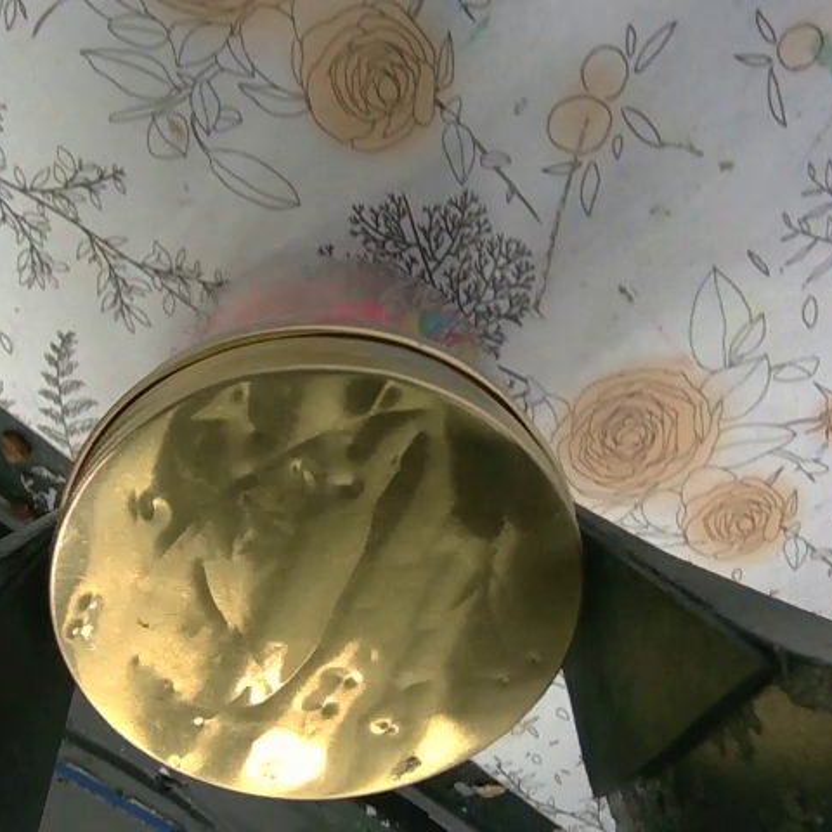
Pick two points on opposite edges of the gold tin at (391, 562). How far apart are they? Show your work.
Actual span: about 7.8 cm
Opposite edges: (54, 562), (579, 562)
Span in pixels = 579 - 54 = 525 px
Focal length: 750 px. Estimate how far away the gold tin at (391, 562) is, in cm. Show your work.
Distance = focal length * actual span / span in pixels = 750 * 7.8 / 525 = 11.1 cm
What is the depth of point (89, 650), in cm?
11.5
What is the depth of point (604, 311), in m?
0.169
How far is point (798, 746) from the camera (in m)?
0.067
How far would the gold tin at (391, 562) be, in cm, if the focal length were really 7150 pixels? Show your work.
Distance = focal length * actual span / span in pixels = 7150 * 7.8 / 525 = 106.2 cm
